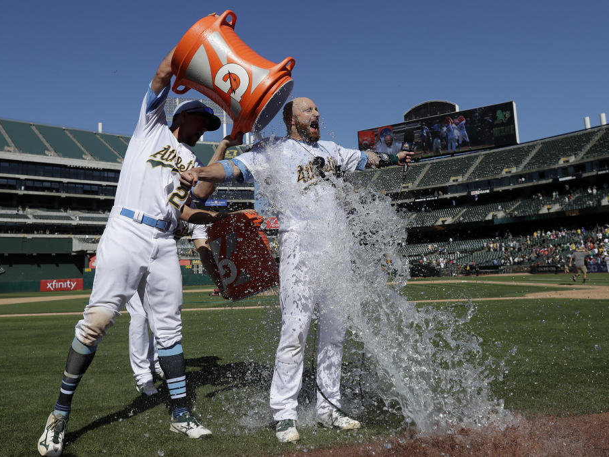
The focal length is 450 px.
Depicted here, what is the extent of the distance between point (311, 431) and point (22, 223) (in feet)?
149

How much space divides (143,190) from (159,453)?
160 centimetres

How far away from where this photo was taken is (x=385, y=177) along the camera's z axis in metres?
44.4

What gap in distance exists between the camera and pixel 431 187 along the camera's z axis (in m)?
45.1

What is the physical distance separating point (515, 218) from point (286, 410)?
3946 cm

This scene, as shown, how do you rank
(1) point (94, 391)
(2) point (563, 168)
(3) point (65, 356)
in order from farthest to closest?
(2) point (563, 168) → (3) point (65, 356) → (1) point (94, 391)

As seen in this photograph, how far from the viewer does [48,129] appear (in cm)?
4896

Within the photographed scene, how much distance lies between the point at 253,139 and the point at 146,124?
29.4 inches

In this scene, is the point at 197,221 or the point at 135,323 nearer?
the point at 197,221

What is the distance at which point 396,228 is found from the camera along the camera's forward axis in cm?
337

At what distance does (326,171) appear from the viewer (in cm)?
309

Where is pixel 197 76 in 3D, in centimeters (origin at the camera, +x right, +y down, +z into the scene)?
(-65, -92, 270)

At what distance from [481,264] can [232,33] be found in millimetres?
31750

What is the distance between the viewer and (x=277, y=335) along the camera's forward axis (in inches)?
144

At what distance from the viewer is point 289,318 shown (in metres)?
2.84

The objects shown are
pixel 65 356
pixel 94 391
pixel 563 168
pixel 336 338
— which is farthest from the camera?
pixel 563 168

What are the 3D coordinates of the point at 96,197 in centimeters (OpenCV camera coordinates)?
(-2108, -315, 4517)

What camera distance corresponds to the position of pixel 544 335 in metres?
6.00

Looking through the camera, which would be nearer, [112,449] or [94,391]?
[112,449]

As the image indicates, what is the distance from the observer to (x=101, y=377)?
452 centimetres

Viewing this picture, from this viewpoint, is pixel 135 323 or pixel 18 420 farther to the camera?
pixel 135 323

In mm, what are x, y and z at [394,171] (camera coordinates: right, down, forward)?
(8639, -5524, 43194)

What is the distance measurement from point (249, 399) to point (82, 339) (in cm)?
138
